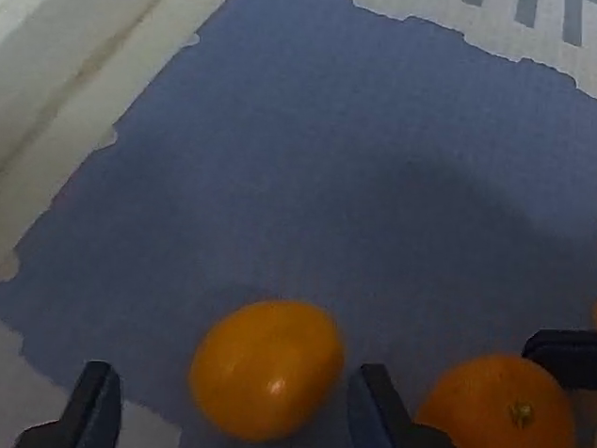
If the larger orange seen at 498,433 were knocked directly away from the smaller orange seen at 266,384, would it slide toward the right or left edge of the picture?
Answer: Right.
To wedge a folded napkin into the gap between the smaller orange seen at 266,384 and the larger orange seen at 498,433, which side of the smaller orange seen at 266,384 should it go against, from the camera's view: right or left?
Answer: Right.
